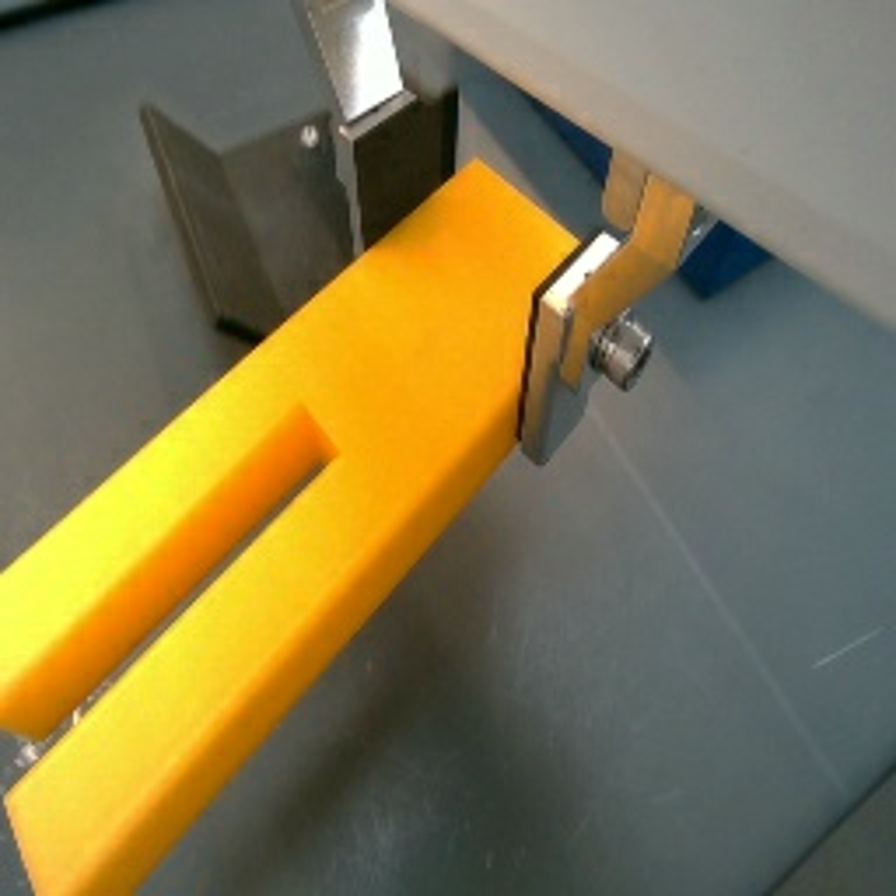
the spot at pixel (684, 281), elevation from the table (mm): 0
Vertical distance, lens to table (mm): 187
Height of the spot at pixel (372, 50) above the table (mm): 111
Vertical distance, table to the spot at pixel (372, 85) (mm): 107
